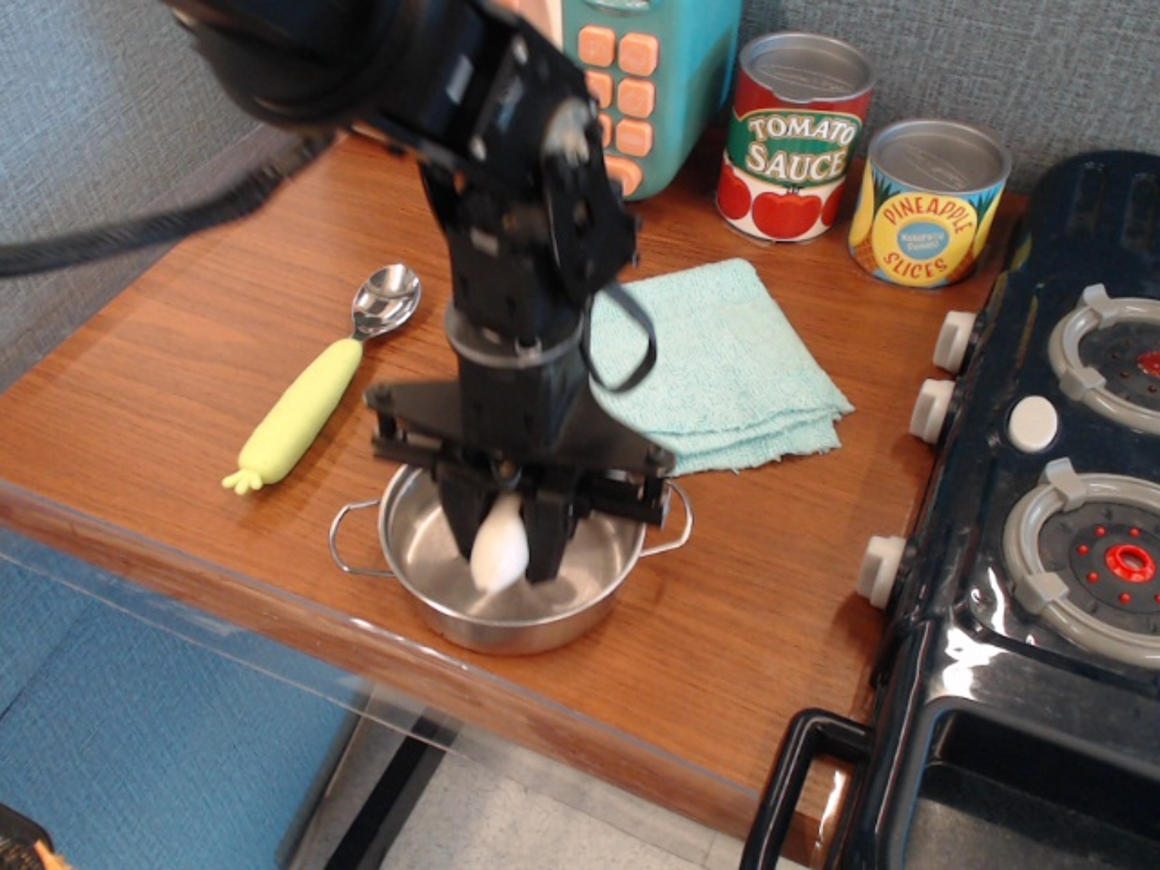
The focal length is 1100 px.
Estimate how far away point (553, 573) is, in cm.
37.9
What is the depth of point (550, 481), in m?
0.354
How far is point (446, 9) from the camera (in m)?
0.216
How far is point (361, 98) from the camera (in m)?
0.194
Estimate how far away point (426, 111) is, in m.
0.224
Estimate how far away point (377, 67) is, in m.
0.197
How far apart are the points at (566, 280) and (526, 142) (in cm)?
4.8
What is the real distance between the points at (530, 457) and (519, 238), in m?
0.080
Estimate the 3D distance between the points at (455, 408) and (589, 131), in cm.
11.7
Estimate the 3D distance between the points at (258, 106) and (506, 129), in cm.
5.8
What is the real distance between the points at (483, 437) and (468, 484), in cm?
2.1
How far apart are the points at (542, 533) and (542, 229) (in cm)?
11.2
